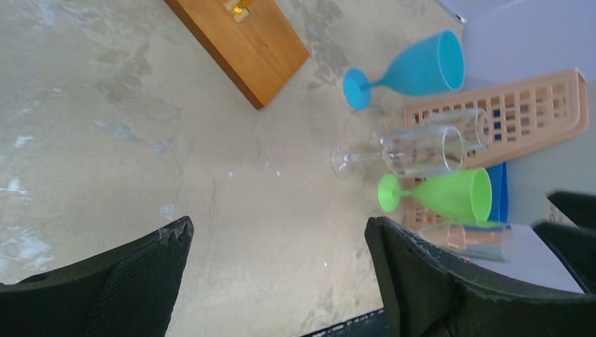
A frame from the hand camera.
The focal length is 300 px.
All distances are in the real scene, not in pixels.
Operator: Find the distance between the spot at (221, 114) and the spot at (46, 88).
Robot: 6 inches
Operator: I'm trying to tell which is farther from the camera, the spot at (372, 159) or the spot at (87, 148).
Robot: the spot at (372, 159)
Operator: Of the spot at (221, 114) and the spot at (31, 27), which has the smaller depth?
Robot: the spot at (31, 27)
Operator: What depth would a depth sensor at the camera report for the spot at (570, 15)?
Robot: 28 inches
